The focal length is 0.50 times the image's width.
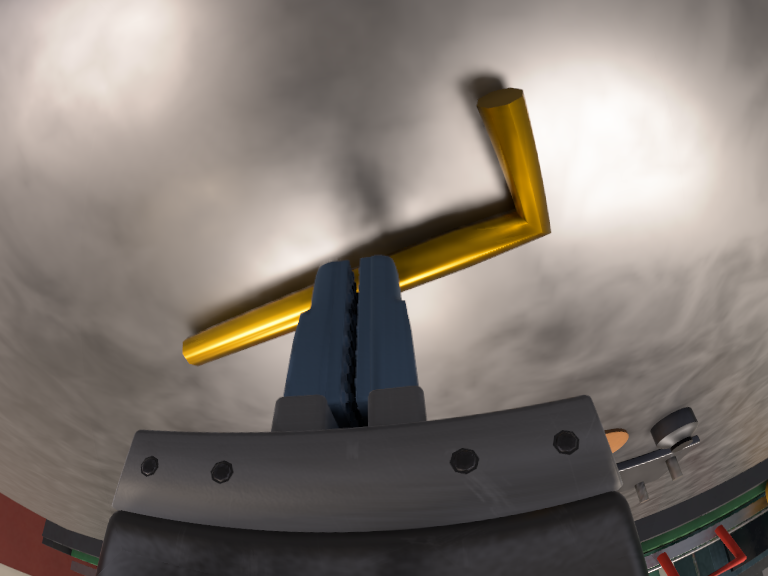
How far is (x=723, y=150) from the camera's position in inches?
4.71

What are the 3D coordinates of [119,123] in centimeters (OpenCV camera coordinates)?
(-9.5, -5.9, 10.8)

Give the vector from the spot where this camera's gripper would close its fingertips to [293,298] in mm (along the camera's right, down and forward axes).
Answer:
(-31, -1, 25)

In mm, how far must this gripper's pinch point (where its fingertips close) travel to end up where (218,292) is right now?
76

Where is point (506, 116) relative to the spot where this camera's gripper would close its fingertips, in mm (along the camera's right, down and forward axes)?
(42, -55, -29)

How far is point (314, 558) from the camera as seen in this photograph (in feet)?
0.156

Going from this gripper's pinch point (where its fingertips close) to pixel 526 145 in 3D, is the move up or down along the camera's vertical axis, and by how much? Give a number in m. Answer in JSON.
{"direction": "up", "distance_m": 0.049}

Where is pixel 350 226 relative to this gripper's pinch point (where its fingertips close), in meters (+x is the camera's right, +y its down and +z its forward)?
(-0.006, -0.028, 0.014)

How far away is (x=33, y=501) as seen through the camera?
0.668 metres

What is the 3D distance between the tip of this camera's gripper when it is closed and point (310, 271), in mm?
38

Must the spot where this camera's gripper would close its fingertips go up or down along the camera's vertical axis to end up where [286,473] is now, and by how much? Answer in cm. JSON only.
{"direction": "down", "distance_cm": 2.7}

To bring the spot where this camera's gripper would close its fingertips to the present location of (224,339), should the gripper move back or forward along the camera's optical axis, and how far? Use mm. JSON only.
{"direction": "forward", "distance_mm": 34}

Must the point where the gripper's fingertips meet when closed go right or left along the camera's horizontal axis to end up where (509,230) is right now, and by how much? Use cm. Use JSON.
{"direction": "right", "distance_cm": 5.1}

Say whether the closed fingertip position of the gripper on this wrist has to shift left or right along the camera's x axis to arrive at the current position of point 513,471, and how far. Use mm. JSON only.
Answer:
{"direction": "right", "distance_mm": 27}

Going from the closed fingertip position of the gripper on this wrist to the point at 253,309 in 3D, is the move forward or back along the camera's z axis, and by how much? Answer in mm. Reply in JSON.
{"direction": "forward", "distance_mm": 36}

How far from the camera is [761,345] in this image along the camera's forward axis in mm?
237

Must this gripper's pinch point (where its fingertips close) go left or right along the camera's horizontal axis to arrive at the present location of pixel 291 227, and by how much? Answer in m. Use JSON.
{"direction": "left", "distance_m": 0.029}

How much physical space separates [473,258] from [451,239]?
1.1 centimetres

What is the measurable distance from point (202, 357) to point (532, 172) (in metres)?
0.163
